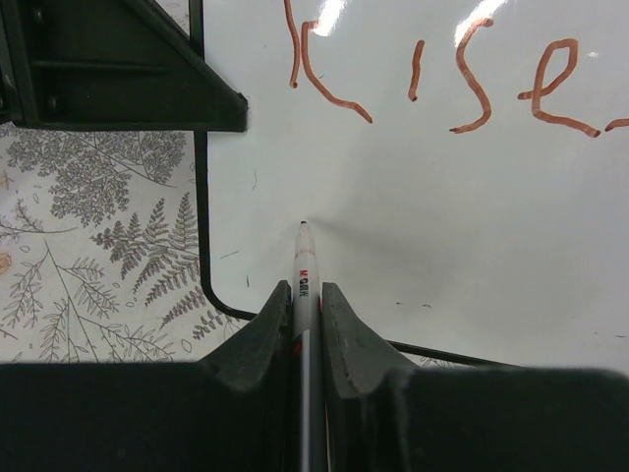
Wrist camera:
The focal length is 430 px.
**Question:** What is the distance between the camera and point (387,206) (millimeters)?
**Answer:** 193

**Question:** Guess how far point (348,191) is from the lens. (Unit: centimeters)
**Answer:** 19.3

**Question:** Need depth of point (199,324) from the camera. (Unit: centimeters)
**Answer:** 25.9

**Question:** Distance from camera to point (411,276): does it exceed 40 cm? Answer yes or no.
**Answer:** No

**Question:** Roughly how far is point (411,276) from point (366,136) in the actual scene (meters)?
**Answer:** 0.074

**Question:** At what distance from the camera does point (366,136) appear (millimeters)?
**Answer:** 179

